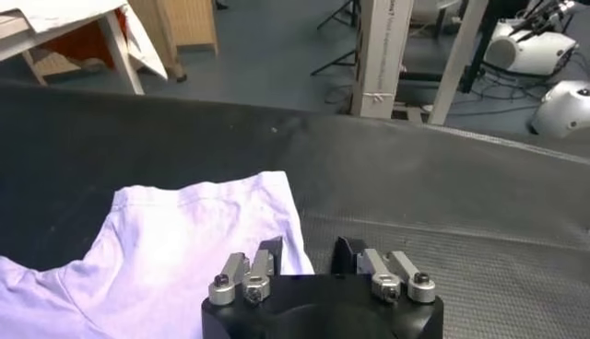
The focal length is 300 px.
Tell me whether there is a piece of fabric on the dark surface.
Yes, there is.

Tell me the distance between the camera and the point at <194, 249>.
Around 8.9 inches

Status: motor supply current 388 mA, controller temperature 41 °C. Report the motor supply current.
388 mA

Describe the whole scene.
A pale lavender cloth lies on a black work surface, with a black and silver gripper at the bottom of the view. Behind the surface is a grey floor with furniture legs, a light-coloured post, cables and some white equipment.

closest to cam between the surface at <175, 17> and the surface at <435, 216>?
The surface at <435, 216>

How far is it from the point at <194, 249> over to the surface at <175, 17>?
Around 94.9 inches

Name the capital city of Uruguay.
The capital of Uruguay is Montevideo.

What's the distance to the surface at <286, 80> from the camera position?
Around 82.9 inches

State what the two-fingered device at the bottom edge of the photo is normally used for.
It is a gripper, used for grasping and holding objects.

